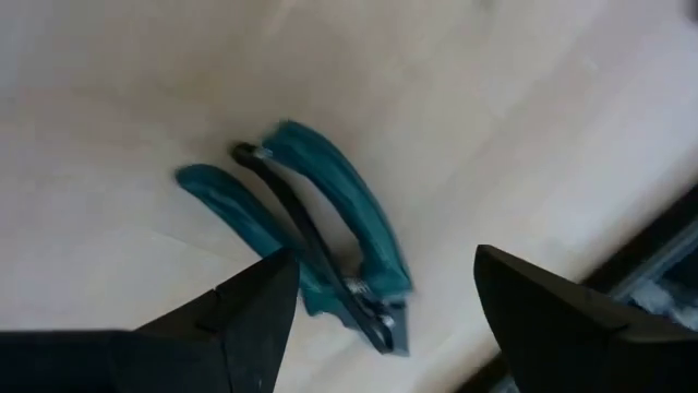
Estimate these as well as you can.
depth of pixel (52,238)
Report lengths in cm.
12.0 cm
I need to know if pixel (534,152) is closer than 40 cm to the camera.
yes
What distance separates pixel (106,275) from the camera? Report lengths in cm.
13.4 cm
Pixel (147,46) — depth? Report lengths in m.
0.101 m
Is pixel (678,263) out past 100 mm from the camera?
yes
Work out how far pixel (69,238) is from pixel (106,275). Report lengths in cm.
2.0 cm
